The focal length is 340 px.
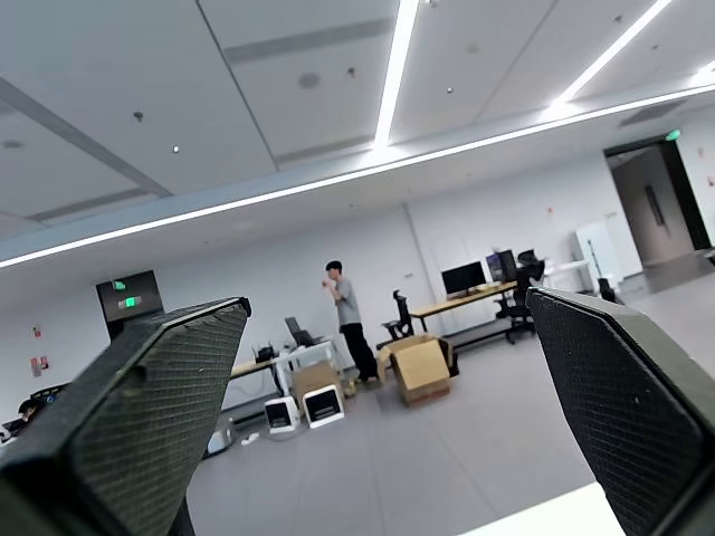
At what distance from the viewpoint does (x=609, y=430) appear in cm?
6.7

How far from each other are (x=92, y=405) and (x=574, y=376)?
92 mm

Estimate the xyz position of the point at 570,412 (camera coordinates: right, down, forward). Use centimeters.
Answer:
(4.9, 3.0, 8.2)

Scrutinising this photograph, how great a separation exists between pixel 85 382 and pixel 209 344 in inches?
1.04

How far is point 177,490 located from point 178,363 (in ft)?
0.080

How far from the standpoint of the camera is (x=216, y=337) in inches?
3.27

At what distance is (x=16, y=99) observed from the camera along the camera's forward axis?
162.0 cm

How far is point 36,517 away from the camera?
0.140 ft

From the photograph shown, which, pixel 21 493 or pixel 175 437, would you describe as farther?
pixel 175 437

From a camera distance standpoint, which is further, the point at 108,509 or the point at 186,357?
the point at 186,357

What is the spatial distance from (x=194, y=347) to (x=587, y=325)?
8.4cm

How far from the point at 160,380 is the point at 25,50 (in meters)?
2.215

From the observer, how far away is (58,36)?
1.395m

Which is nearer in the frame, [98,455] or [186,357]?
[98,455]

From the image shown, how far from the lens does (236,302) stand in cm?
9.6

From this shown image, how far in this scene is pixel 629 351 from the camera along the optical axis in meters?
0.060

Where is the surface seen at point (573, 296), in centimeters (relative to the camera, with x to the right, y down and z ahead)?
(5.0, 0.2, 8.2)

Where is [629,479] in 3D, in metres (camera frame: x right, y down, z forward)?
(0.049, 0.036, 0.063)

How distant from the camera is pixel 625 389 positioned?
0.203 ft

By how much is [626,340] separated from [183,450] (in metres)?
0.087

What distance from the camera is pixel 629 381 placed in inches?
2.39
